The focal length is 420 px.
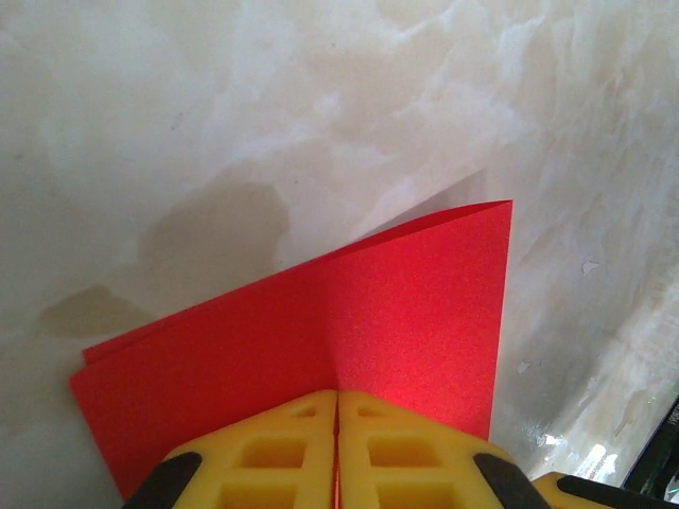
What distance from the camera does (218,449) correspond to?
6.6cm

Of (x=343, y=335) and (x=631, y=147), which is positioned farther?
(x=631, y=147)

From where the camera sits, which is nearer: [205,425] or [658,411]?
[205,425]

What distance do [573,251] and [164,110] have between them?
151mm

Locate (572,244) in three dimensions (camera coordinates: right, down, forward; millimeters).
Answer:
(89, -5, 154)

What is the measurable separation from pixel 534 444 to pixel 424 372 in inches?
4.18

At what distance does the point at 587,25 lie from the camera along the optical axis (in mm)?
125

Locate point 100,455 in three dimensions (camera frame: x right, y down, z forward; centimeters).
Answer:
(-3.6, 3.1, 6.4)

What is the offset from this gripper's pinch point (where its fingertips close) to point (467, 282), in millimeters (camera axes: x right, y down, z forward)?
(34, -28, 14)

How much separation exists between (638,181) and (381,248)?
0.160 m

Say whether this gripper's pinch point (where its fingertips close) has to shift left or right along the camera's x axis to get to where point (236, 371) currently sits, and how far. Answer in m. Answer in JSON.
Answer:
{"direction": "left", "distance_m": 0.018}

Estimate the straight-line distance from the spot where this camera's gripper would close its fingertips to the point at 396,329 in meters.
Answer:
0.023

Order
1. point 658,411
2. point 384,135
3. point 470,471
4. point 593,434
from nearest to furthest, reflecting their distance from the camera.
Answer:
1. point 470,471
2. point 384,135
3. point 593,434
4. point 658,411

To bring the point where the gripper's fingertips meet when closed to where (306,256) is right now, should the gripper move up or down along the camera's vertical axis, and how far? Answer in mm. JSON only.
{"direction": "up", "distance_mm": 35}

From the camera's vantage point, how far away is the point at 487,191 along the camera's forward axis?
0.368 feet

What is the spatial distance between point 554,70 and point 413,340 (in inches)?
3.48

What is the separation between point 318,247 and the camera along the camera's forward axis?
81mm

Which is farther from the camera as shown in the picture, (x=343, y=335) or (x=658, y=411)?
(x=658, y=411)

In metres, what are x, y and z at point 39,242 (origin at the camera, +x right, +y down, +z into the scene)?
(-0.038, -0.002, 0.053)

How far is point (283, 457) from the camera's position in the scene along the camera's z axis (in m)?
0.073

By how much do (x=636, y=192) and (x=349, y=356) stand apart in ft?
0.552

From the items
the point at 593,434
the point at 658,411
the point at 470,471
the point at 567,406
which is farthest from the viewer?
the point at 658,411

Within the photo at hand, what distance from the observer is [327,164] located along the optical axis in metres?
0.078

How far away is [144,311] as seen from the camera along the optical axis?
0.208 ft

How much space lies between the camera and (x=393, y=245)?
0.291 feet

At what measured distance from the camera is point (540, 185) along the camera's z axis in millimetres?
129

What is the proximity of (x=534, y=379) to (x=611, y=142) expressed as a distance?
0.094 metres
